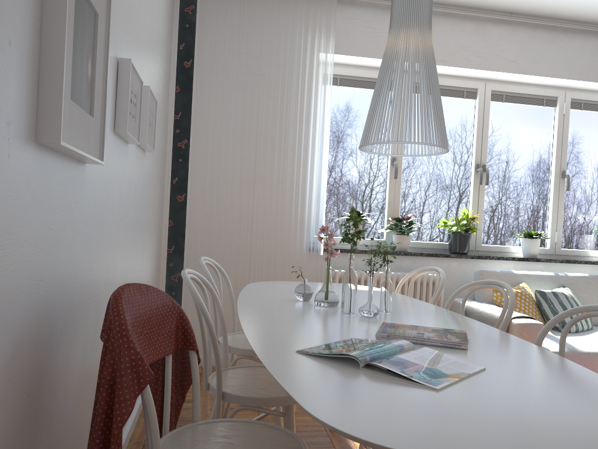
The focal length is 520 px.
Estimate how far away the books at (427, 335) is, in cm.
163.5
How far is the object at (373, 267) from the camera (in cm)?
197.7
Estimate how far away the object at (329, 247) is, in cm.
219.0
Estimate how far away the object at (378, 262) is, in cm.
212.5
